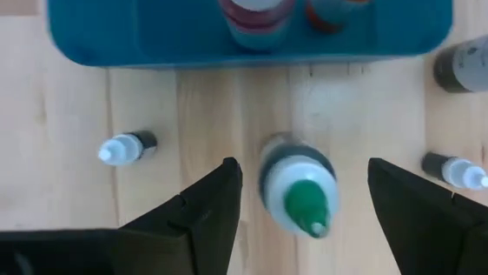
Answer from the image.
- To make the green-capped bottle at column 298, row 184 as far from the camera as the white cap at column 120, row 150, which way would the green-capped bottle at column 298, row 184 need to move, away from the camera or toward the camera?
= away from the camera
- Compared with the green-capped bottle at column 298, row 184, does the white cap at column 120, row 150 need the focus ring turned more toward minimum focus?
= no
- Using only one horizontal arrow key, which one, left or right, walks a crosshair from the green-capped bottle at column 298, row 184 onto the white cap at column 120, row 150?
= left
